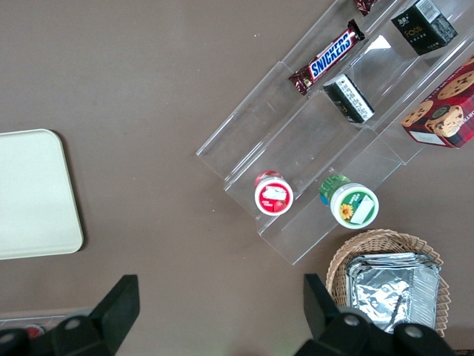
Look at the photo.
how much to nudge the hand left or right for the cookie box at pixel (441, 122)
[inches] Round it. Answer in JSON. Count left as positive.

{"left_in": -9}

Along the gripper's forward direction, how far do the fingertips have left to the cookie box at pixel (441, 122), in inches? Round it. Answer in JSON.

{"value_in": 7}

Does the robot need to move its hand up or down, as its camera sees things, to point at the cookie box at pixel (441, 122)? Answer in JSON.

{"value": "up"}

